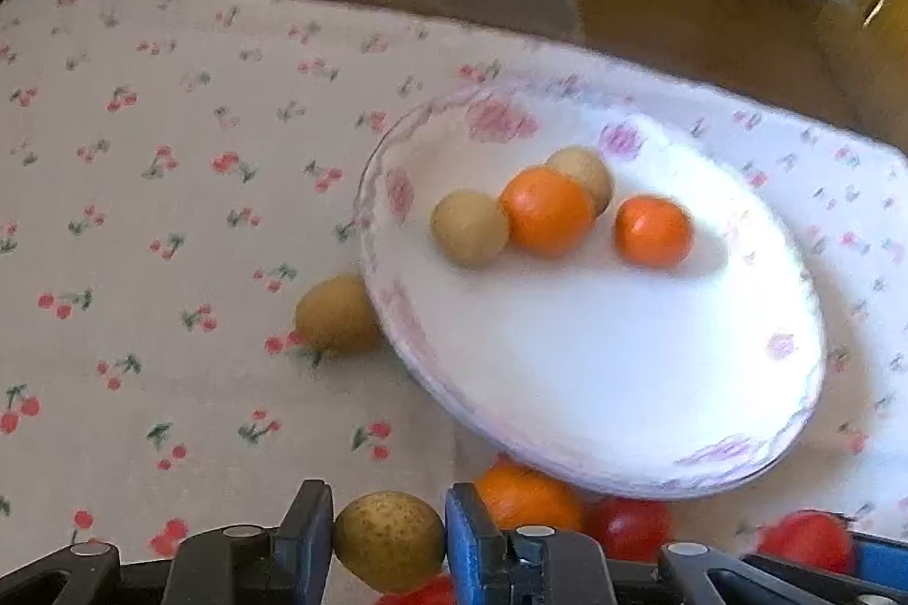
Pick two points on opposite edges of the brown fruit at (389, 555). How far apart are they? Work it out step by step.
True span: about 2.2 cm
Endpoints: (389, 491), (389, 593)
Apparent span = 593 - 491 = 102 px
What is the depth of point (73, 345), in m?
0.21
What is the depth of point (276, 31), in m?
0.32
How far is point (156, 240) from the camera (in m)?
0.24
